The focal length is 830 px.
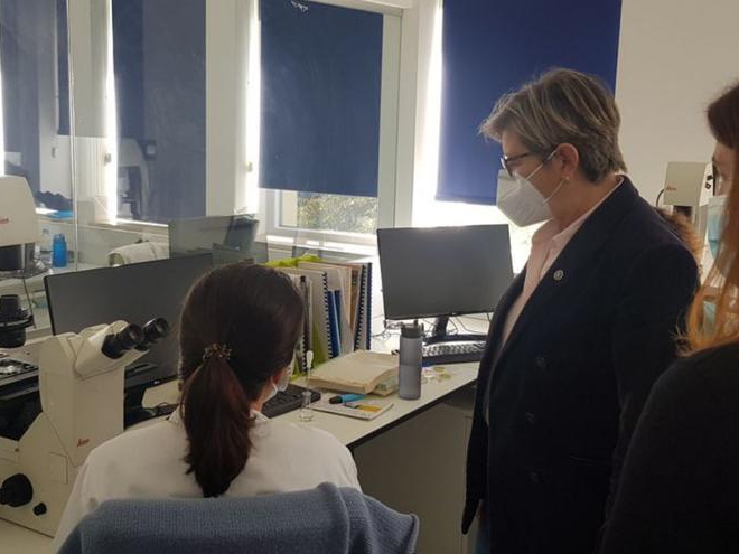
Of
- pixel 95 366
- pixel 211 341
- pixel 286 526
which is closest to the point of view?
pixel 286 526

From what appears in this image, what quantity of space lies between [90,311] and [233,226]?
868mm

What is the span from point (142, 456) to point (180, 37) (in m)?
3.39

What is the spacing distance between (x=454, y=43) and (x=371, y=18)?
419 mm

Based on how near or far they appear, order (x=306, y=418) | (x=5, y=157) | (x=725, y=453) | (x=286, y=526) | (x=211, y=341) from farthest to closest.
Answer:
(x=5, y=157) > (x=306, y=418) > (x=211, y=341) > (x=286, y=526) > (x=725, y=453)

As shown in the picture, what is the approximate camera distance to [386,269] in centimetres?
316

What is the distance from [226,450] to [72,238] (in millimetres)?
2882

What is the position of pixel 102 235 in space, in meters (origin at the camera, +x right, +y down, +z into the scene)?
(-1.27, -0.20, 3.91)

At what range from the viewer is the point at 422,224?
13.6ft

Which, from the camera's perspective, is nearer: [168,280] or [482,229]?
[168,280]

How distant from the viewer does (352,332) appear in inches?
115

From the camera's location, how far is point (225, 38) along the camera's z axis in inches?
161

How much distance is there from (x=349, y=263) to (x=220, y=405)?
176 centimetres

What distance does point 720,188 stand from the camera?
985 millimetres

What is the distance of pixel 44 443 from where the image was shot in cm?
174

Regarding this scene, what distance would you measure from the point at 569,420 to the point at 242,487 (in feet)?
2.37

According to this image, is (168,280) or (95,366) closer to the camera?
(95,366)

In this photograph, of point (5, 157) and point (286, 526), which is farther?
point (5, 157)

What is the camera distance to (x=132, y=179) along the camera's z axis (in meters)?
4.29

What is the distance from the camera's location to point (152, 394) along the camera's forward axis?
2509 mm

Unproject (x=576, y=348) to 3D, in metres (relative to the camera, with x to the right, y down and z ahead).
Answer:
(0.40, 0.14, 1.62)

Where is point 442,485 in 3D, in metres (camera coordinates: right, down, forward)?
(0.26, 0.74, 2.97)

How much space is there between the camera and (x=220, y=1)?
4083 millimetres
